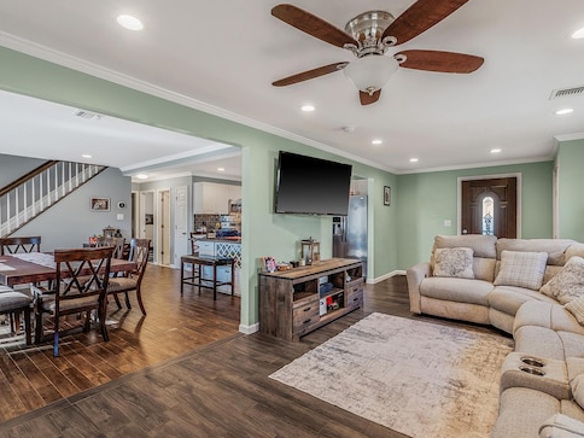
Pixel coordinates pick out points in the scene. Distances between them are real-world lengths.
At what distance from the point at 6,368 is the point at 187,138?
3324 mm

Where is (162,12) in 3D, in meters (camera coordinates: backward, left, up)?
(-1.73, 0.68, 1.09)

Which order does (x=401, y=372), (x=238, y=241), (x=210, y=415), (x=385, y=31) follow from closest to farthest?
(x=385, y=31), (x=210, y=415), (x=401, y=372), (x=238, y=241)

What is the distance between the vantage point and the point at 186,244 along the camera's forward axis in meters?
7.90

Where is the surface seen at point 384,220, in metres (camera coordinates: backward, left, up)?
(-6.64, -1.94, -0.02)

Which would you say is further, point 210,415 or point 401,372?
point 401,372

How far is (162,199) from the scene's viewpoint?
351 inches

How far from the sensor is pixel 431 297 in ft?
13.0

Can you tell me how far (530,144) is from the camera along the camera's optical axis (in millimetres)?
4577

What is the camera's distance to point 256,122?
3.60m

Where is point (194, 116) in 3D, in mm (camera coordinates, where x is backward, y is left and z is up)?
(-3061, 908, 965)

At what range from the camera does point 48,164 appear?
21.5 ft

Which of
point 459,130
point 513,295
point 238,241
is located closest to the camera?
point 513,295

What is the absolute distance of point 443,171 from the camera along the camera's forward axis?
6631 mm

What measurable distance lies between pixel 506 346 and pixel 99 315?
4027mm

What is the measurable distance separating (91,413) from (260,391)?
3.58 ft

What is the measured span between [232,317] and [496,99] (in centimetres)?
370

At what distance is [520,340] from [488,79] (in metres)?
1.98

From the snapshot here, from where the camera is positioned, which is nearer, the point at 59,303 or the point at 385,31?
the point at 385,31

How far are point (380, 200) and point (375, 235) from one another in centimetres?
74

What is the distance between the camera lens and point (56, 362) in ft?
9.31

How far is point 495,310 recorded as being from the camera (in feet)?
11.2

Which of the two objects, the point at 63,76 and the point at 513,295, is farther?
the point at 513,295
